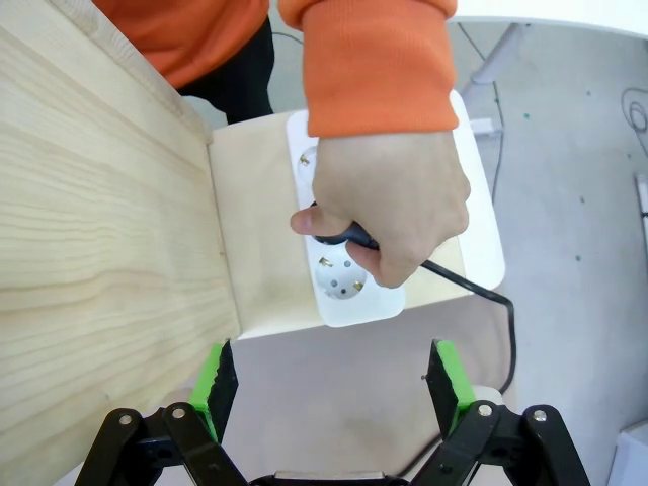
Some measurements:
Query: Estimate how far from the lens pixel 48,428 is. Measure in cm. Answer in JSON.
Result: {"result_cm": 8.0}
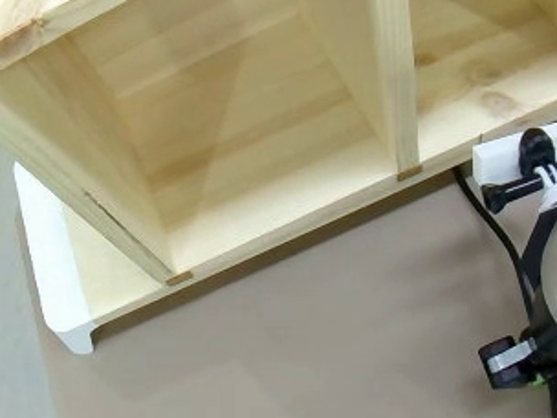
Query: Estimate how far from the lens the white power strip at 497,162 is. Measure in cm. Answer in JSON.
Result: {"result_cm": 38.6}
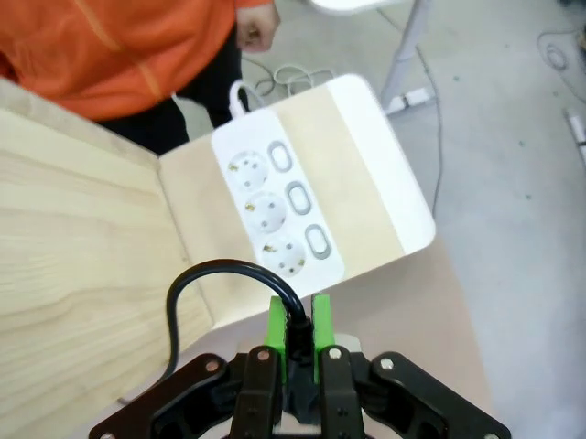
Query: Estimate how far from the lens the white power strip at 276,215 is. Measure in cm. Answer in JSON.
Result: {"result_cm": 29.3}
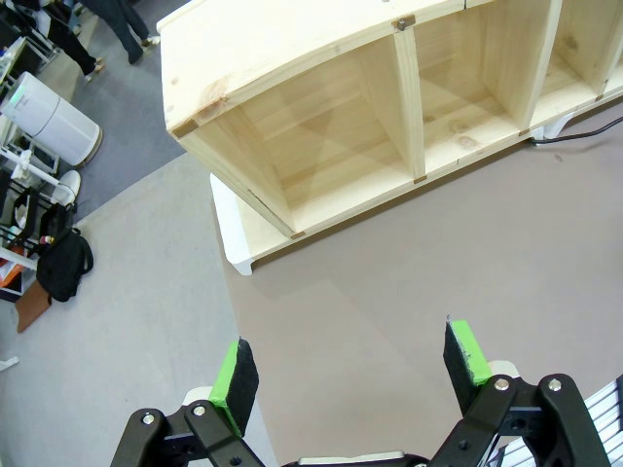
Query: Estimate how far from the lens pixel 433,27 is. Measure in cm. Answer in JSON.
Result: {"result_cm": 45.3}
